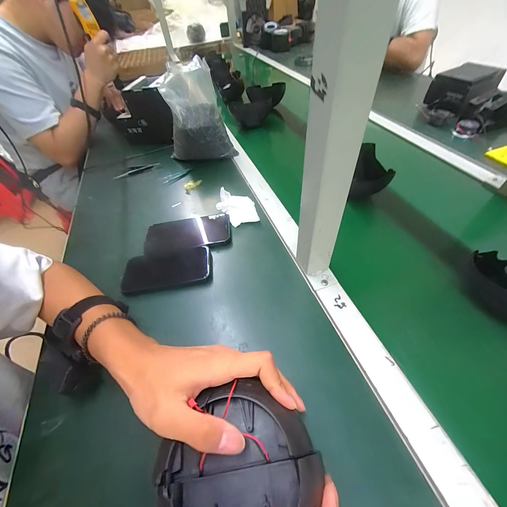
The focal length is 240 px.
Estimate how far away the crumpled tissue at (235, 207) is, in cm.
46.6
